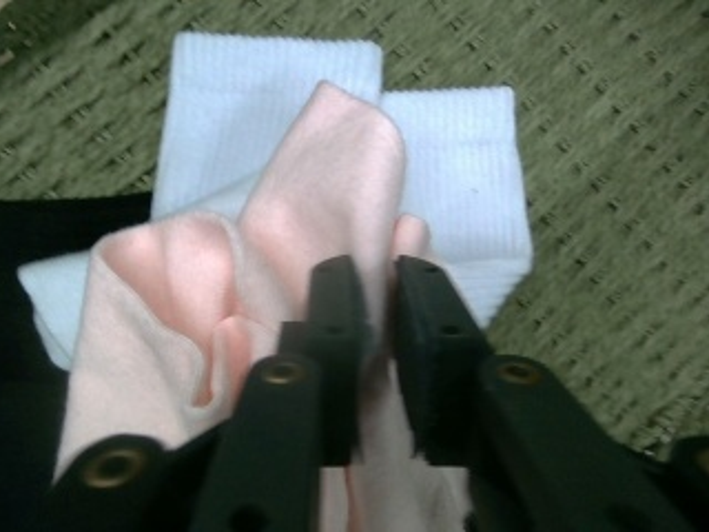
Prompt: how far between the folded white ribbed cloth near (461,167) and pixel (340,218)
(1) 2.8 in (2) 2.0 in (3) 4.0 in (4) 1.4 in
Response: 1

Prompt: The black cloth near (25,242) — depth?
(1) 5.6 in (2) 2.6 in (3) 11.9 in
Response: 1

Prompt: the depth at the pale pink cloth near (324,209)?
(1) 4.6 in (2) 2.7 in (3) 1.6 in (4) 1.0 in
Response: 1

Prompt: In this picture, how far from the camera is the folded white ribbed cloth near (461,167)?
(1) 6.6 in (2) 4.2 in
Response: 1

